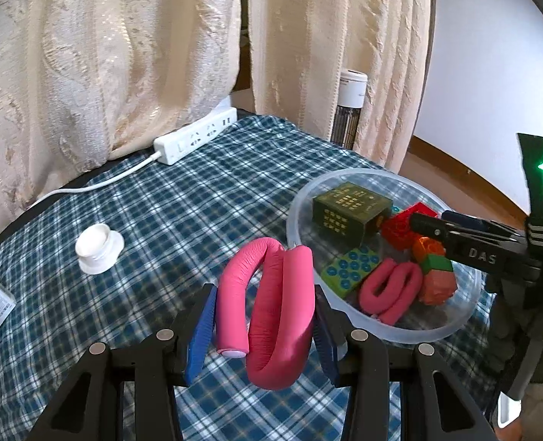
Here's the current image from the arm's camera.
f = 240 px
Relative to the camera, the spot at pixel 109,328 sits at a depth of 15.9 cm.
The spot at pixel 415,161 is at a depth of 195.0 cm.
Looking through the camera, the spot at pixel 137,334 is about 16.0 cm away.
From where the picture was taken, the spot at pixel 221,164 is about 34.8 cm away.
